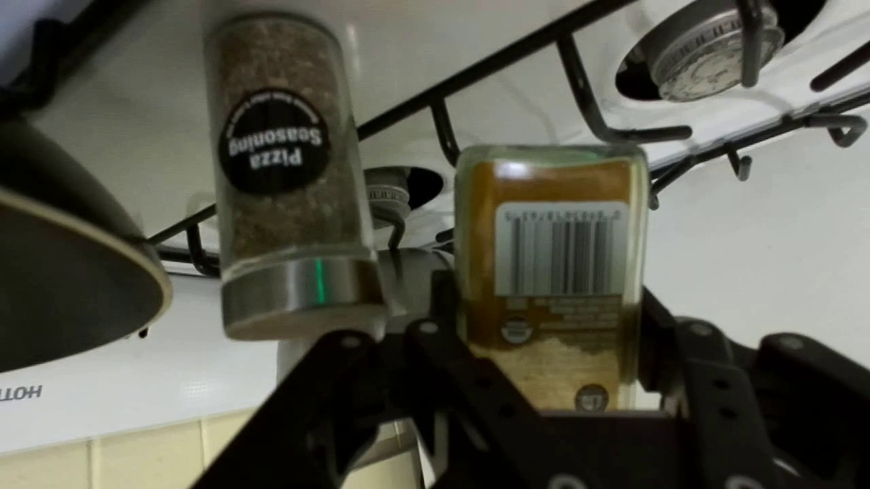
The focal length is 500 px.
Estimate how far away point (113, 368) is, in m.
0.323
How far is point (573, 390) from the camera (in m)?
0.141
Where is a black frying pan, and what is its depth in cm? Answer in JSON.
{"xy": [60, 285], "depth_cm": 15.7}
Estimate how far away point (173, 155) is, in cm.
21.5
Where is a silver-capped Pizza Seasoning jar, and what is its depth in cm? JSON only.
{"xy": [286, 218], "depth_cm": 12.7}
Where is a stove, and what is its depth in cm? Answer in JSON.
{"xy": [394, 61], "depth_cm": 18.4}
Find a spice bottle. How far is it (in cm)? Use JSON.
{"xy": [558, 183], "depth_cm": 13.2}
